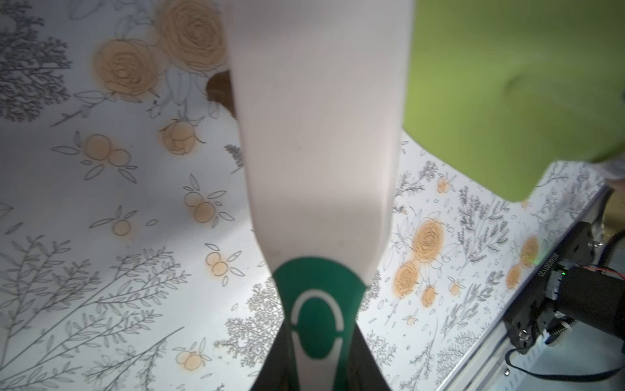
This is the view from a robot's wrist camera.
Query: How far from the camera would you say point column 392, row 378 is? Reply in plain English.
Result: About 217 mm.
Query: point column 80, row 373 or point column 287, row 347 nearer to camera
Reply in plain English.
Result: Going with point column 287, row 347.
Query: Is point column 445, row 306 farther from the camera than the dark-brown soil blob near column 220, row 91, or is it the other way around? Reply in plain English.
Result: Point column 445, row 306, it's more distant.
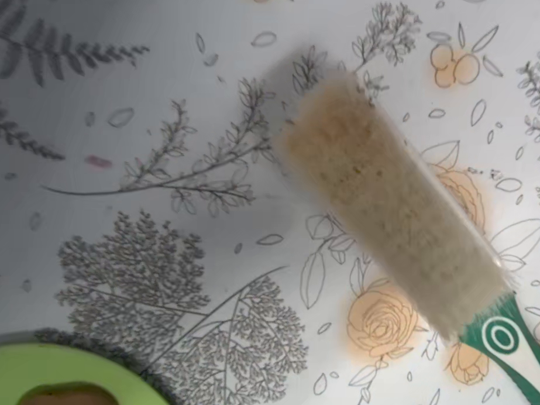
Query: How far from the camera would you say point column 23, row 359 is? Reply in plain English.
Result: About 164 mm.
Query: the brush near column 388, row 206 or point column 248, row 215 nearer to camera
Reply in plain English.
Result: Going with the brush near column 388, row 206.
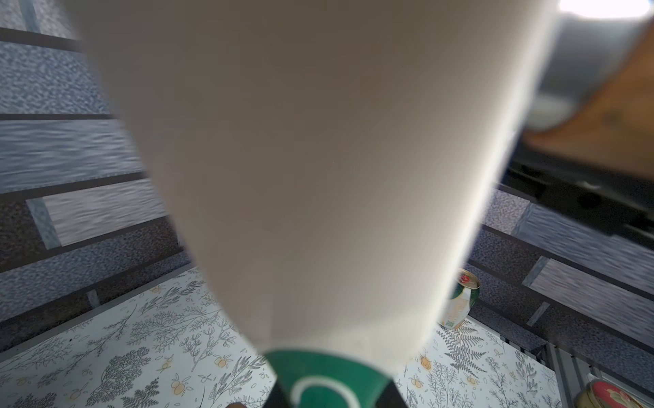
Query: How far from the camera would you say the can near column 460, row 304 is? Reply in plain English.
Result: About 461 mm.
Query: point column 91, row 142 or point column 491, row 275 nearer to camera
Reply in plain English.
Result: Going with point column 91, row 142.
